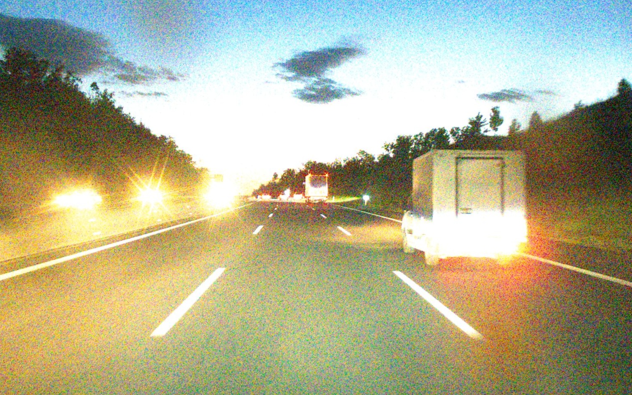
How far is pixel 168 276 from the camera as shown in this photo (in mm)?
12842

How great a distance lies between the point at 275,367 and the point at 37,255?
39.3 ft

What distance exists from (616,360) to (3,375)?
5.41 m

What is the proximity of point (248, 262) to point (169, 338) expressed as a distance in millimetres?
7690

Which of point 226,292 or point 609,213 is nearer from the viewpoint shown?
point 226,292

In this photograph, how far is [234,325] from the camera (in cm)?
826

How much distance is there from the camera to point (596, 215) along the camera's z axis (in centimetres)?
2882

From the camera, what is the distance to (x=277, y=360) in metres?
6.43

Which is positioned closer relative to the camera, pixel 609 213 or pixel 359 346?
pixel 359 346

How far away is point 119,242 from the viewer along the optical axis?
67.6 feet

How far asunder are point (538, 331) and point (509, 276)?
17.0 feet

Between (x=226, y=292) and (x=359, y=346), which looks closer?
(x=359, y=346)

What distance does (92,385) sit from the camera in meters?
5.64

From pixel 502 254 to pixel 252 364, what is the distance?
8.18 m

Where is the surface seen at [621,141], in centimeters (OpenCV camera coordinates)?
(1778, -312, 4159)

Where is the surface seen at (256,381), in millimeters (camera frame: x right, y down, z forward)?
(-490, 1431, 5867)

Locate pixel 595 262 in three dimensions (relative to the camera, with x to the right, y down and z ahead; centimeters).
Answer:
(619, 137, 1588)

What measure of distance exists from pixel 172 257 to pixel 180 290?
18.0 feet

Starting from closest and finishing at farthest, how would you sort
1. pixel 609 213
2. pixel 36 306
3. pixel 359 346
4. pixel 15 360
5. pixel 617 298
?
pixel 15 360
pixel 359 346
pixel 36 306
pixel 617 298
pixel 609 213

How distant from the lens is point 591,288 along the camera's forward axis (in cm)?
1155

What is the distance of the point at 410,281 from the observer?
12.2 m

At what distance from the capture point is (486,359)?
6.59 m

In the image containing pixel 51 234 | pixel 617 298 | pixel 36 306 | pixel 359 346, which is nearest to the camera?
pixel 359 346
